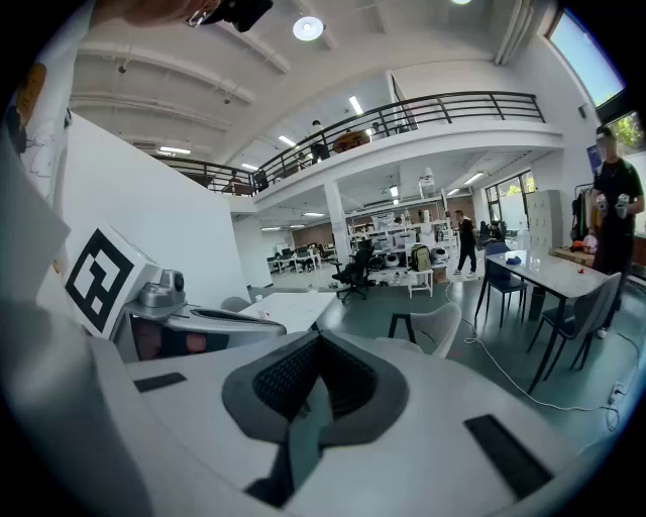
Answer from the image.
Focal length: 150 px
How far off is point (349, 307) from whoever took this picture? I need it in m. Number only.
2.495
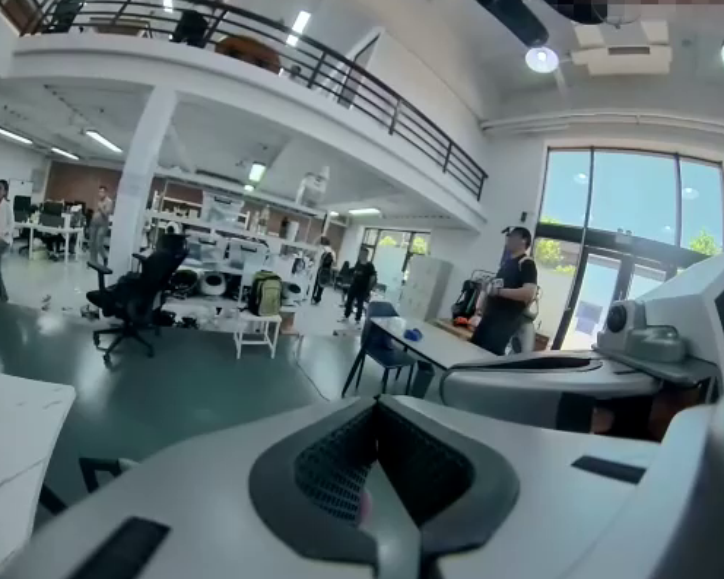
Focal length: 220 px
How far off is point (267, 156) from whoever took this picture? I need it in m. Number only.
3.529
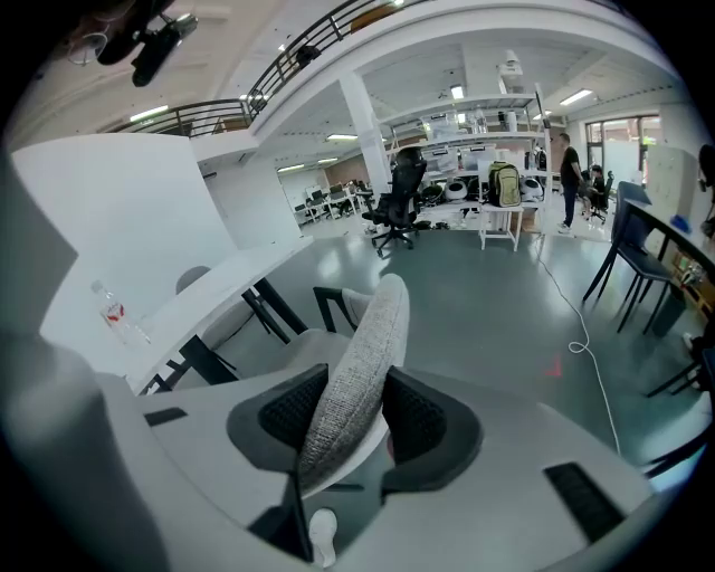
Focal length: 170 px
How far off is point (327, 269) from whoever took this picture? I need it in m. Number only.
2.183
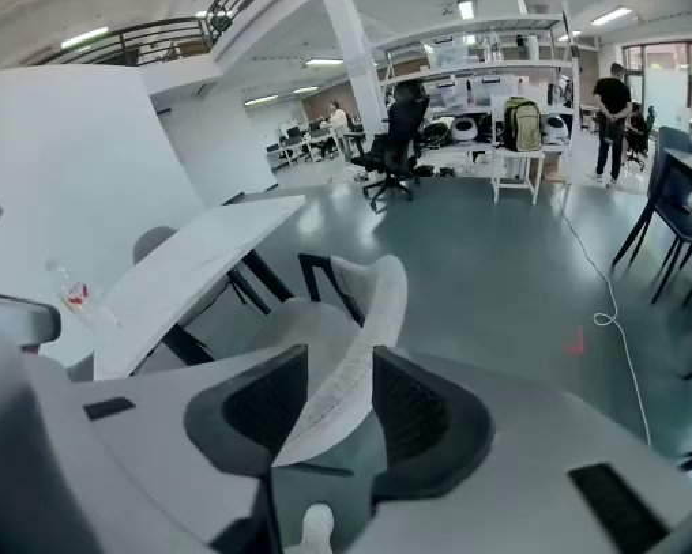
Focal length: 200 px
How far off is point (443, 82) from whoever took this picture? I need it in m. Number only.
1.292
